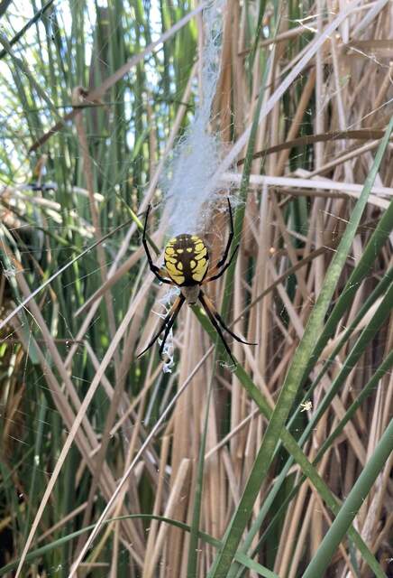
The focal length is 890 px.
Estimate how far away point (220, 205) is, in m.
0.324
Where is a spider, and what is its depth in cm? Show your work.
Position in the image: (190, 278)
Edges: (187, 235), (233, 363)
Size in pixels = sqrt((233 - 187)^2 + (363 - 235)^2) = 136 px
Real size ≈ 4.6 cm
Distance = focal length * real size / size in pixels = 890 * 4.6 / 136 = 30.1 cm
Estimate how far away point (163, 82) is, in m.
0.319
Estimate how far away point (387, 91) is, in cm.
27.2
